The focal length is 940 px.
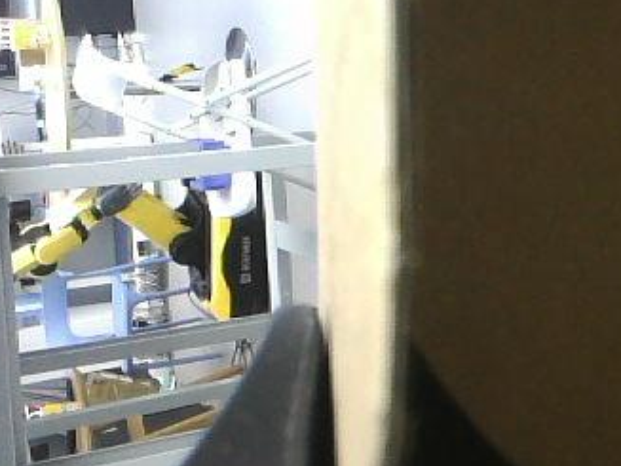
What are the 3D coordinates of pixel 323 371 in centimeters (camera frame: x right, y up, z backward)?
(0.1, -1.5, -10.2)

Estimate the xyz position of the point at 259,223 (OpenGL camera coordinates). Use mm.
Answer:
(-176, 34, -3242)

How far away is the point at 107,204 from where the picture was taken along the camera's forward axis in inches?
128.94

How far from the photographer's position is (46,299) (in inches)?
167.47

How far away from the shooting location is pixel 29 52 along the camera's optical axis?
3.246m

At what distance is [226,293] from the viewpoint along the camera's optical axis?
3239mm

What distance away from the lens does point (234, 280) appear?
3.245 metres

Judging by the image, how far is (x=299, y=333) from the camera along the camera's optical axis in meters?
0.108

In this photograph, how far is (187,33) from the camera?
3.997 metres

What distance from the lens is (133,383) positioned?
381.5 cm

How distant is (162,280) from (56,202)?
3.639 ft

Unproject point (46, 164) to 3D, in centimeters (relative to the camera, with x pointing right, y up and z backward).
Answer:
(-48.8, 12.8, -174.6)

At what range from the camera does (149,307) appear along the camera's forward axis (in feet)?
14.607
